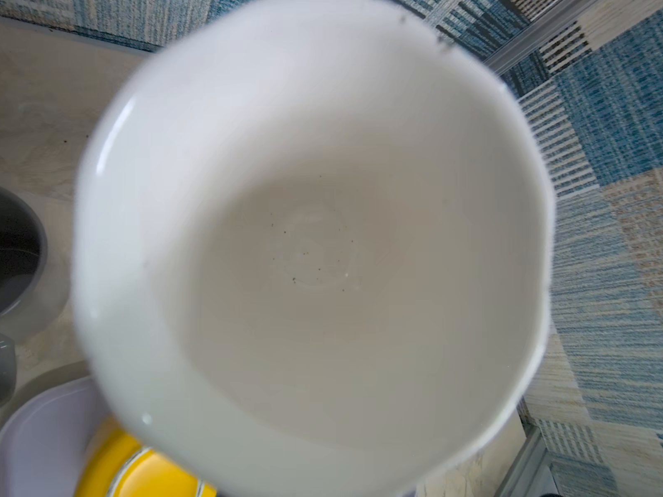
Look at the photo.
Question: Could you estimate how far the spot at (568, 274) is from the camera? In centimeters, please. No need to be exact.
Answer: Approximately 57cm.

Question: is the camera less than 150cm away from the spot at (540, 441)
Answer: Yes.

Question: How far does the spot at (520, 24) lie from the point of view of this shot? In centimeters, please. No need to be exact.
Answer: Approximately 54cm.

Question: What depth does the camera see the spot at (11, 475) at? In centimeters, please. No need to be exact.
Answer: Approximately 19cm.

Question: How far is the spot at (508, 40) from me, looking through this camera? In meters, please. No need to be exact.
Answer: Approximately 0.57m.

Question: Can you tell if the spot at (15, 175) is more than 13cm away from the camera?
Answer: Yes.

